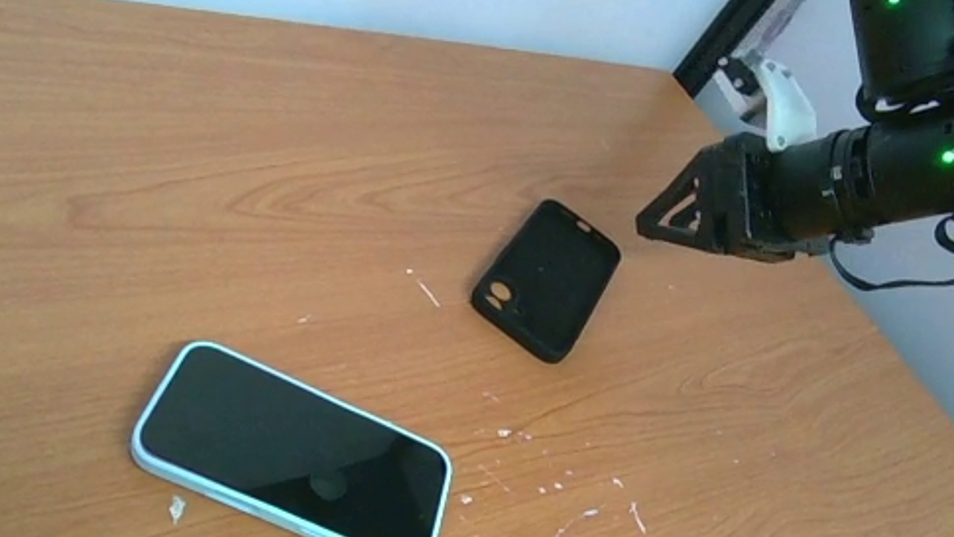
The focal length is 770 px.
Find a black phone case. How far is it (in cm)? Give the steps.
Location: (543, 288)
Edge pixels: (506, 248), (591, 311)
Size in pixels = sqrt((591 - 506)^2 + (311 - 248)^2) = 106 px
True size: about 7.5 cm
Depth = focal length * true size / size in pixels = 770 * 7.5 / 106 = 54.5 cm
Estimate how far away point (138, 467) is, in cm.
34.7
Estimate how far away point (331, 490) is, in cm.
37.0
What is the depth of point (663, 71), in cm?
87.5
